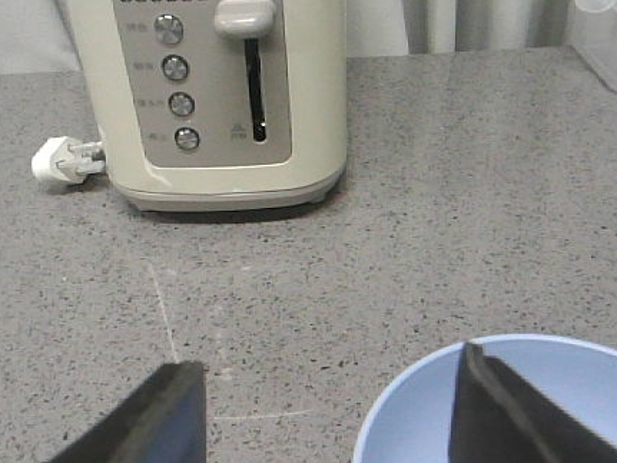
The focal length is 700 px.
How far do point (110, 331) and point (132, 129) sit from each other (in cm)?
11.2

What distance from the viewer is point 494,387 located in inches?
3.93

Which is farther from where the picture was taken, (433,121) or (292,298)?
(433,121)

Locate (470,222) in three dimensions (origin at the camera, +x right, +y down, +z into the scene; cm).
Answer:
(9.8, -0.5, 42.2)

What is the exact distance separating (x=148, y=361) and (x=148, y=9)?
17.2cm

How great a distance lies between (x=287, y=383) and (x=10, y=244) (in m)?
0.204

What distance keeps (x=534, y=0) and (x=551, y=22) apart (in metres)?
0.032

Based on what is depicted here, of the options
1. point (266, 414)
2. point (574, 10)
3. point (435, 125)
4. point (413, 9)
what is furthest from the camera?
point (413, 9)

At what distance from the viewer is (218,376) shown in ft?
1.092

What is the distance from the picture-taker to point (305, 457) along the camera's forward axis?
29.4cm

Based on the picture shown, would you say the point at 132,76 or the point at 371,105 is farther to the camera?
the point at 371,105

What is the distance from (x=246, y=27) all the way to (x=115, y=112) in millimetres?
98

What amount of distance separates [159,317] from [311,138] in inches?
5.12

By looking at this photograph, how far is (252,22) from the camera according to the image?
0.334m

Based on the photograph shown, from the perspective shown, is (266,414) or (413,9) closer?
(266,414)

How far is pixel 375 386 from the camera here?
0.323 metres

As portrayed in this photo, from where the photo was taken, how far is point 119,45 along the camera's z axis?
36.2 cm

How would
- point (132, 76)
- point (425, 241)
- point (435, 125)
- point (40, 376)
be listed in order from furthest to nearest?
1. point (435, 125)
2. point (425, 241)
3. point (132, 76)
4. point (40, 376)

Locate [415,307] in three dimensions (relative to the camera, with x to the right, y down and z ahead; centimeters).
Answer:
(5.6, 4.0, 36.4)

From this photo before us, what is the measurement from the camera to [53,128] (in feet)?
1.787

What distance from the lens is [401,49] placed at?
633mm

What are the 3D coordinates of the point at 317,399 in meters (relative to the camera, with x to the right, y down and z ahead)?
(0.004, 0.076, 0.319)

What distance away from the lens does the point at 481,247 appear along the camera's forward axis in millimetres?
403
